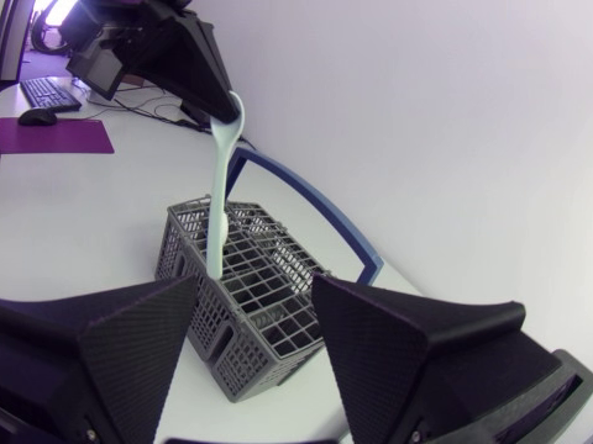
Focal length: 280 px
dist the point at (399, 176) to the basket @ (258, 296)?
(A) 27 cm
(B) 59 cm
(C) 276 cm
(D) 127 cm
(B)
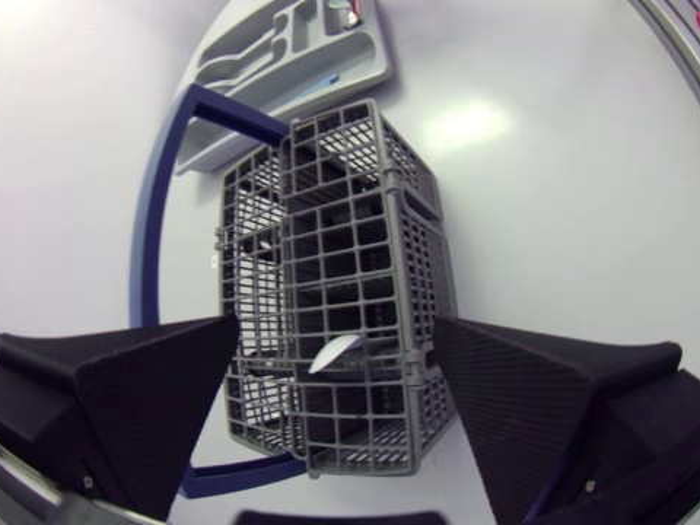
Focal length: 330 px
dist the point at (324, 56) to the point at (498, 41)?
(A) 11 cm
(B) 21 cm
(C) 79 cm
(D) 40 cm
(B)
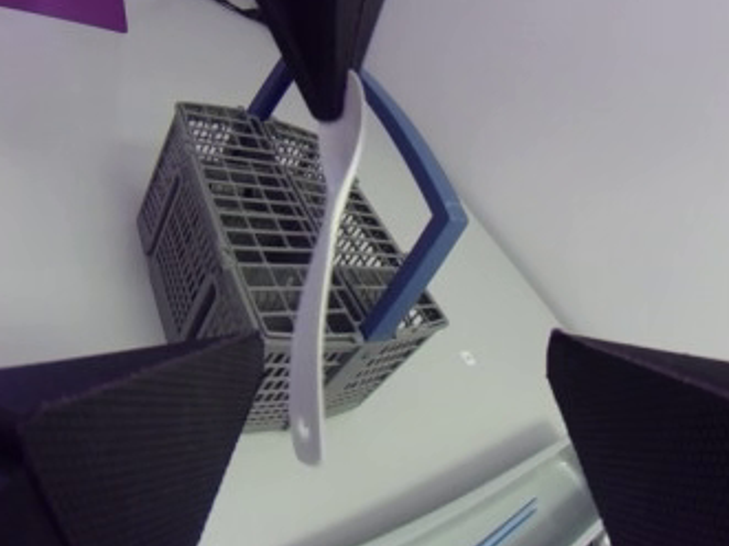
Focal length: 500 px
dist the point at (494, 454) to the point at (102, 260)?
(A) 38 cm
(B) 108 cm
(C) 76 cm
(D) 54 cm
(A)
